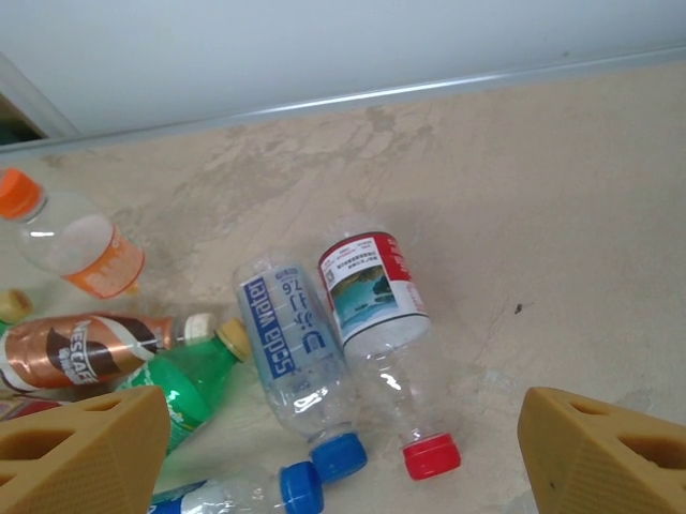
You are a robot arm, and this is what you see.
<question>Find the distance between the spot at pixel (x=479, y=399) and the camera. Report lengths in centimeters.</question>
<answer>Depth: 28.1 centimeters.</answer>
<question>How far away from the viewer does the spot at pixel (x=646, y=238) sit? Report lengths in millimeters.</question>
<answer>Looks like 312 millimeters.</answer>
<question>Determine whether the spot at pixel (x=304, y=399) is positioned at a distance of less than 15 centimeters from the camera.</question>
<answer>nope</answer>
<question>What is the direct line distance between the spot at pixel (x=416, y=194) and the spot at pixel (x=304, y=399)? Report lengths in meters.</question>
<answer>Roughly 0.214 meters.</answer>
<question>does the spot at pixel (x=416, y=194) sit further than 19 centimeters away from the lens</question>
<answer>yep</answer>
